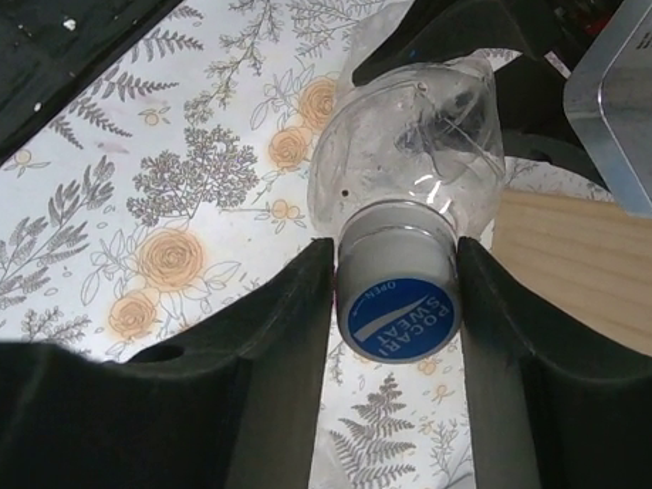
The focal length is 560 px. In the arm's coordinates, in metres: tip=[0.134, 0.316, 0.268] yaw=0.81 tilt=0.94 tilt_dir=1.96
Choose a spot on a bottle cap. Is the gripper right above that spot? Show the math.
Bottle cap: at (398, 302)
Going straight down, the gripper lands at: (394, 251)
Offset right in the image ≈ -0.010 m
Offset up in the image ≈ -0.008 m
Image right, in the arm's axes = (cos(yaw), sin(yaw)) = (cos(0.81), sin(0.81)) = (0.689, 0.724)
Image up, in the arm's axes = (-sin(yaw), cos(yaw)) = (-0.724, 0.689)
Move = offset right × image right + offset up × image up = -0.010 × (0.689, 0.724) + (-0.008) × (-0.724, 0.689) = (-0.001, -0.013) m
New position = tip + move = (0.134, 0.316) + (-0.001, -0.013) = (0.133, 0.303) m
Length of the move = √((-0.001)² + (-0.013)²) = 0.013 m
Lined up (within 0.02 m)? 0.013 < 0.02, so yes
